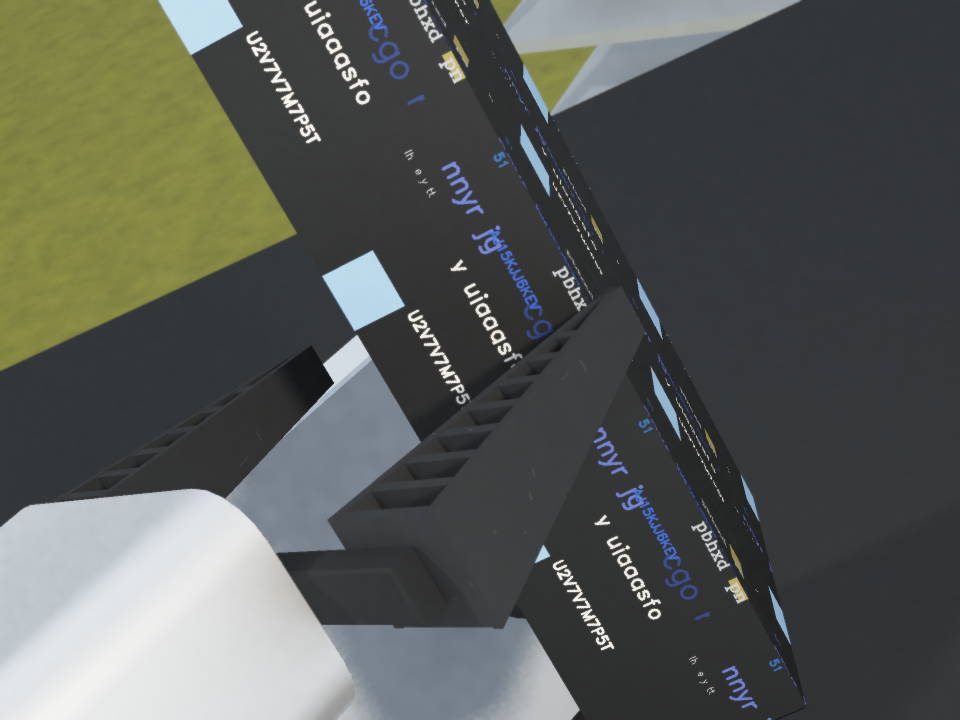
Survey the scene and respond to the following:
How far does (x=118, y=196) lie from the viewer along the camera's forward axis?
11.201ft

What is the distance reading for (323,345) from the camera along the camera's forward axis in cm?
87.4

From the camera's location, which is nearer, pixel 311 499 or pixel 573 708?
pixel 311 499

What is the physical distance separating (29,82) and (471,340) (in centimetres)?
400.6

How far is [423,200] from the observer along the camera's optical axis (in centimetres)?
30.3

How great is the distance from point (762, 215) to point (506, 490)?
1.985 ft

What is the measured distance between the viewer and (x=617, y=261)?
0.381 metres

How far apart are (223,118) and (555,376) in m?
3.372

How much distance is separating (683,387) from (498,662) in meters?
0.206

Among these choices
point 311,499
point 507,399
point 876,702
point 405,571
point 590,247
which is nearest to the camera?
point 405,571

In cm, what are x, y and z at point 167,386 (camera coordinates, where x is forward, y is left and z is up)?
(88.8, 15.6, -1.3)

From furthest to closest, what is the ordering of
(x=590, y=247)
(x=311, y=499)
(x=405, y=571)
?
(x=311, y=499) → (x=590, y=247) → (x=405, y=571)

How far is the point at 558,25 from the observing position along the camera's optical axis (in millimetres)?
1951

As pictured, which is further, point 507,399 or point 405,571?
point 507,399

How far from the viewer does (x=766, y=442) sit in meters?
0.703

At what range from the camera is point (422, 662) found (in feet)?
1.781

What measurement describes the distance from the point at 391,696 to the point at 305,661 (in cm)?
27.2

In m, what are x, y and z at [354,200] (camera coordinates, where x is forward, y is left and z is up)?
(0.303, 0.021, 0.027)

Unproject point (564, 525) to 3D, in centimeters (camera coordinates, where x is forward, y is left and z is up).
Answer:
(32.5, -1.5, -3.0)

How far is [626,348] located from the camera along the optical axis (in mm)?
306

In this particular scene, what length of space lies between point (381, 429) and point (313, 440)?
26 millimetres

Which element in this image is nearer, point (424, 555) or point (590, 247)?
point (424, 555)

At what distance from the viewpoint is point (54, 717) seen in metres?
0.241
